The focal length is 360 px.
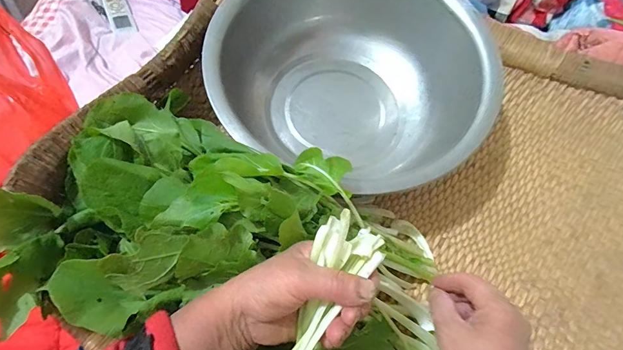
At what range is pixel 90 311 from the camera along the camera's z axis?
246 millimetres

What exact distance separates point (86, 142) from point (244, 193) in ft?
0.483

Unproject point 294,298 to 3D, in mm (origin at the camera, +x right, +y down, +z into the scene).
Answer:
(-13, 86, 245)

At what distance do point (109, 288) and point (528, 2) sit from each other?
0.851 m

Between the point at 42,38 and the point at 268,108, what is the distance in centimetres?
57.9

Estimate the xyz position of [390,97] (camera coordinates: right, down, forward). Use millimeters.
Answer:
(108, -109, 539)

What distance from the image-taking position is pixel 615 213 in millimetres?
459

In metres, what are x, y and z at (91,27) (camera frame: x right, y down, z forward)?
(-0.479, -0.320, 0.757)

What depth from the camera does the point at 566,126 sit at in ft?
1.737

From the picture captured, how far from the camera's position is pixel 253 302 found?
0.248m

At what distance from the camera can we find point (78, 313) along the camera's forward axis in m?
0.239

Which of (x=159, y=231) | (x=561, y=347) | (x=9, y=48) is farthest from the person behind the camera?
(x=9, y=48)

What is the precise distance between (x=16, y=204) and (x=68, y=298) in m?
0.097

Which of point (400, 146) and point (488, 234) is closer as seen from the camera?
point (488, 234)

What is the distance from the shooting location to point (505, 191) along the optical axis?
0.491m

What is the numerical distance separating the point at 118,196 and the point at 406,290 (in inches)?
12.55

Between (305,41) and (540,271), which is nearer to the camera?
(540,271)

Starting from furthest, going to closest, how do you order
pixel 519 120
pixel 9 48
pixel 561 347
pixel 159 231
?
pixel 519 120 > pixel 9 48 > pixel 561 347 > pixel 159 231

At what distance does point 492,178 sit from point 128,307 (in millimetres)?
453

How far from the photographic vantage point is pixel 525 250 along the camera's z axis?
1.478 ft

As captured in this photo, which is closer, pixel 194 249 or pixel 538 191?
pixel 194 249

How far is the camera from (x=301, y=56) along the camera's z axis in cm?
53.5

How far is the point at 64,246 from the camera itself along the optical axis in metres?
0.289
